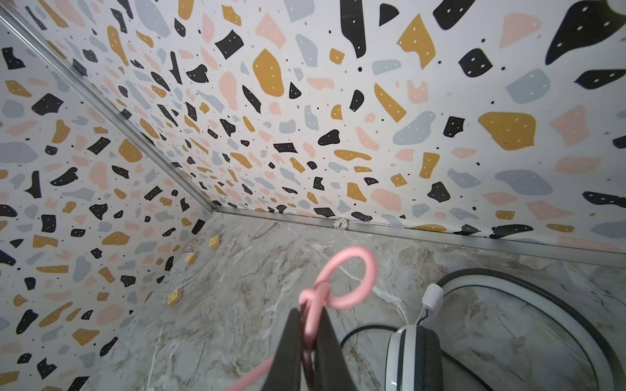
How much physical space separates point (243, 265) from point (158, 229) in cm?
39.0

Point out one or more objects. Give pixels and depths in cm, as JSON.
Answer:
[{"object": "small round disc", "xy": [340, 224], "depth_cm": 52.9}]

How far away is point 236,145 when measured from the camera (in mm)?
519

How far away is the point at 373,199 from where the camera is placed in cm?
44.4

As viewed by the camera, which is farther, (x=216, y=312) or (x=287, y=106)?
(x=216, y=312)

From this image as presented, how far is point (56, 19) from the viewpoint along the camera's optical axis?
1.511ft

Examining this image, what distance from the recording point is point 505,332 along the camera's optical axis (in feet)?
0.918

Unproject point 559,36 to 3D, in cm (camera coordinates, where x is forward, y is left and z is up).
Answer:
(18.7, -21.4, 12.5)

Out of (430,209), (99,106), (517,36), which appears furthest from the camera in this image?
(99,106)

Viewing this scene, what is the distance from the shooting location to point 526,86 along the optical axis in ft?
0.720

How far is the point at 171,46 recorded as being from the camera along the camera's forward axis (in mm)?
387

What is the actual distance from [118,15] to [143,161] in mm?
431

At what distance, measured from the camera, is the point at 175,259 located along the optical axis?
79.6 centimetres

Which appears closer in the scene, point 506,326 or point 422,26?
point 422,26

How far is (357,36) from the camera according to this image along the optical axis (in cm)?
25.4

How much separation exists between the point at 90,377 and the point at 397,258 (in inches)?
32.07

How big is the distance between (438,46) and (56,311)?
0.968m

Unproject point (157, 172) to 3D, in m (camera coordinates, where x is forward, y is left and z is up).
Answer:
(0.744, 0.508, 0.065)
